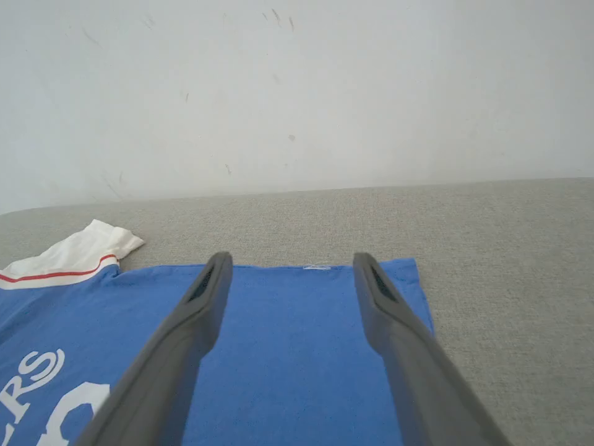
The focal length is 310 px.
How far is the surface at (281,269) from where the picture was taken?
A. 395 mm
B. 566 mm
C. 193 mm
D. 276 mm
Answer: D
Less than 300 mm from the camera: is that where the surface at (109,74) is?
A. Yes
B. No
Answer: B
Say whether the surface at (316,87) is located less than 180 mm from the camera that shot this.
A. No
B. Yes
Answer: A
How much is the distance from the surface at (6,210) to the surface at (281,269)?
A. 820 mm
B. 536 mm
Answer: A
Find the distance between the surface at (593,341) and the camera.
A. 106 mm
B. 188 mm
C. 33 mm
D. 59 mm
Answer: B
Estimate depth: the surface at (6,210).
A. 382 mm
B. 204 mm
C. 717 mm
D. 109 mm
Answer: C
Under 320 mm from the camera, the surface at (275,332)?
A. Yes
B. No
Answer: A
